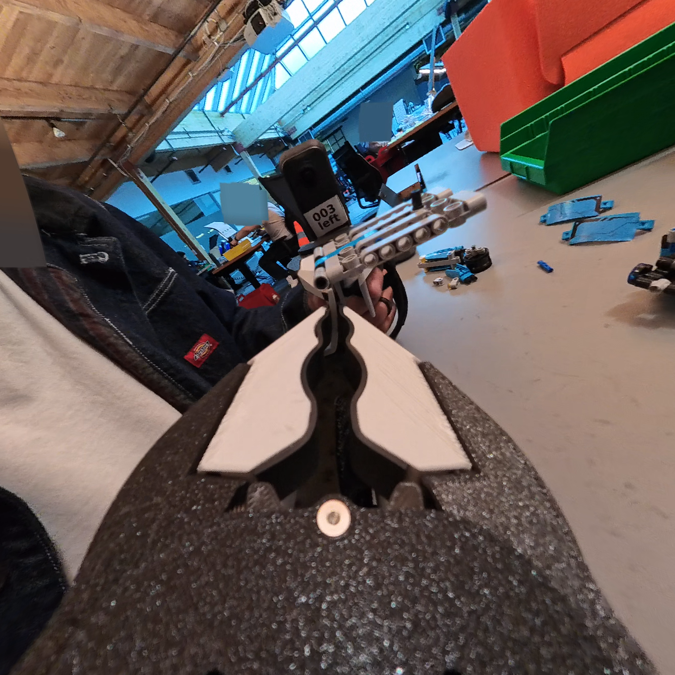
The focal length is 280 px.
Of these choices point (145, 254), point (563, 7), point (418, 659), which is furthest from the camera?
point (563, 7)

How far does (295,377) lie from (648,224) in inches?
14.61

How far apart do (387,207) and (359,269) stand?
98.7cm

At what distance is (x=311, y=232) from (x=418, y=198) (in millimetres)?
186

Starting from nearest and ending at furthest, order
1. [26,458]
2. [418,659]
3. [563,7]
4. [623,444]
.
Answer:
[418,659], [623,444], [26,458], [563,7]

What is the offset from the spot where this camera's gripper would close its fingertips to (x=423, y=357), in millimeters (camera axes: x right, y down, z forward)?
(91, 36, 147)

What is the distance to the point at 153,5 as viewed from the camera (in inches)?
131.28

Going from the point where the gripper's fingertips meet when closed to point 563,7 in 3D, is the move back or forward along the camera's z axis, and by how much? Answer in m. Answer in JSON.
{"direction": "forward", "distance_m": 0.282}

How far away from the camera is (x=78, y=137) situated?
4259 mm

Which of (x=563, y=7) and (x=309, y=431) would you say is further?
(x=563, y=7)

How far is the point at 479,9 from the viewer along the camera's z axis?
14.749 feet

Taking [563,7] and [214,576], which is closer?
[214,576]

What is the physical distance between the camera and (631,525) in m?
0.132

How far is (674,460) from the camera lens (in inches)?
5.56

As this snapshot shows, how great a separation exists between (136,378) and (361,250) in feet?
0.880

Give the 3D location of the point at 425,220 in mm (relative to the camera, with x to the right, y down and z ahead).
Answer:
(38, -50, 120)

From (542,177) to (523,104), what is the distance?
25.9cm

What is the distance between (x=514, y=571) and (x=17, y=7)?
4431mm

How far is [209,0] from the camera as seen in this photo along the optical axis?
3.706m

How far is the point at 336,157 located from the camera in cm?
291.1

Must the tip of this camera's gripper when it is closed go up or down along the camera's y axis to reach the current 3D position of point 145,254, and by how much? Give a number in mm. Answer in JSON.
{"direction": "up", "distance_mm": 83}

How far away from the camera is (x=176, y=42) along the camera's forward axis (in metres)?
3.783

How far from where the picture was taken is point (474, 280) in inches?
14.05

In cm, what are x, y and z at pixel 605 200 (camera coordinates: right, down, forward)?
(31.0, -15.8, 32.7)

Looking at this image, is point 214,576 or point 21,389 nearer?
point 214,576

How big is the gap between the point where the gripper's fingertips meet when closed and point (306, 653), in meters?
0.128

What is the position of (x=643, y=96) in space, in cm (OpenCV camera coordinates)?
(35.9, -28.2, 33.2)
